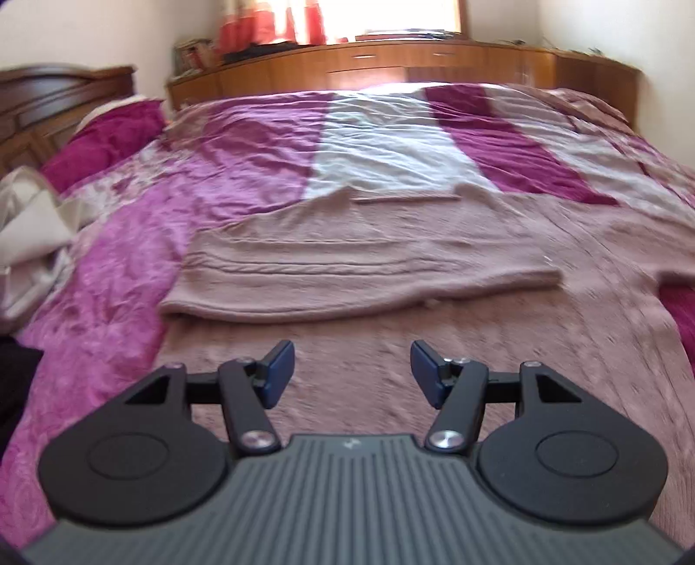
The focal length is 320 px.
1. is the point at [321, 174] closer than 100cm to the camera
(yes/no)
Yes.
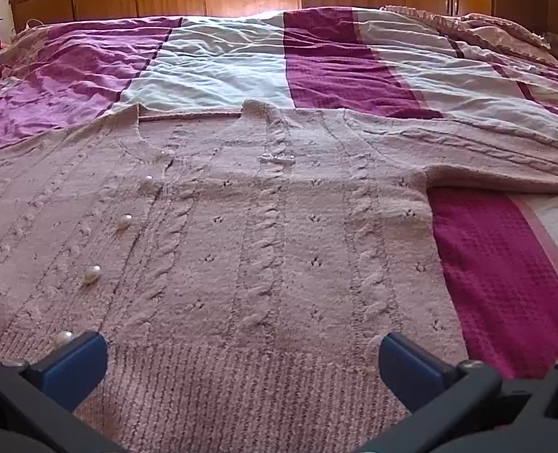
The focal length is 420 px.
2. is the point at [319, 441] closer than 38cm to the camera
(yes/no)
Yes.
